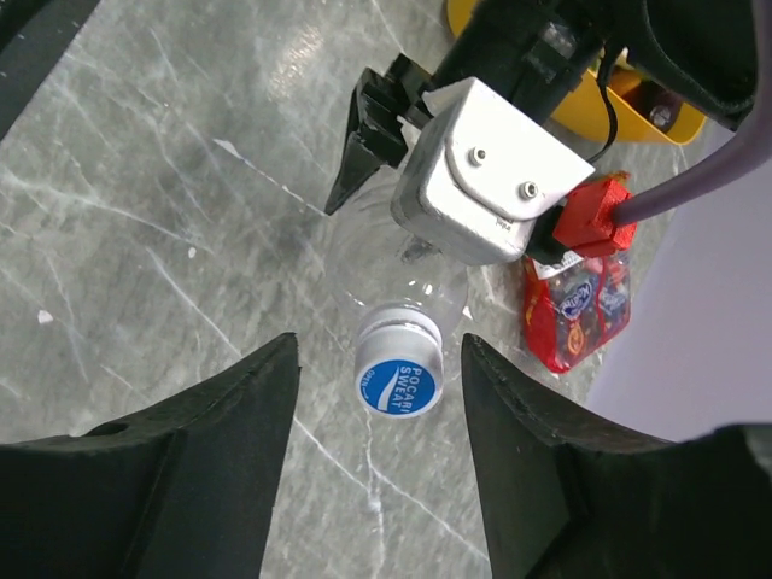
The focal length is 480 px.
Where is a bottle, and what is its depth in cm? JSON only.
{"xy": [401, 292], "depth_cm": 18.2}
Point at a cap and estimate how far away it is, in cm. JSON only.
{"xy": [398, 367], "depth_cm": 15.1}
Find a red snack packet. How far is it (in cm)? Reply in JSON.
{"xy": [574, 306], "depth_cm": 54.3}
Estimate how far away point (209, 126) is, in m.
0.362
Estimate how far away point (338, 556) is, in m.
0.500
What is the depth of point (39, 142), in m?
0.310
